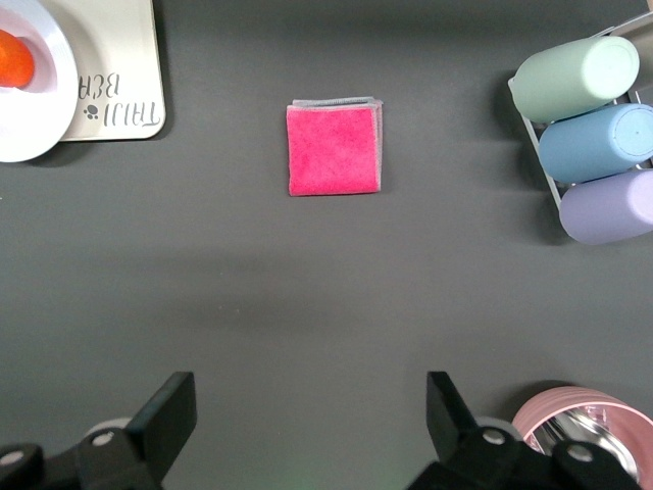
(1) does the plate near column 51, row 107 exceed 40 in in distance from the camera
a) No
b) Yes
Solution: a)
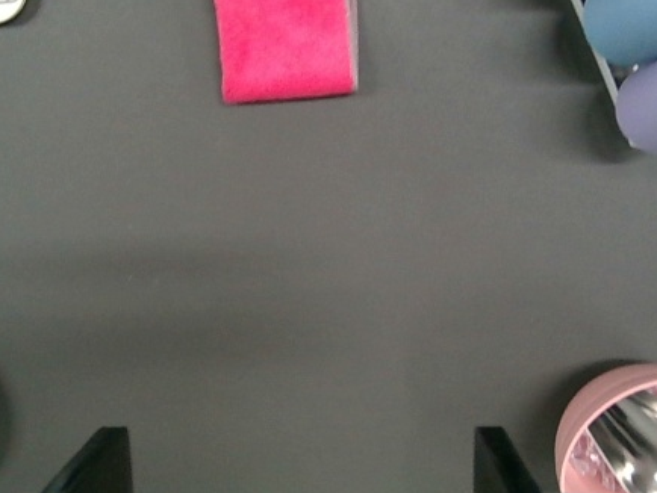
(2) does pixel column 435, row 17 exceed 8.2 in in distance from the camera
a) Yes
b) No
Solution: a)
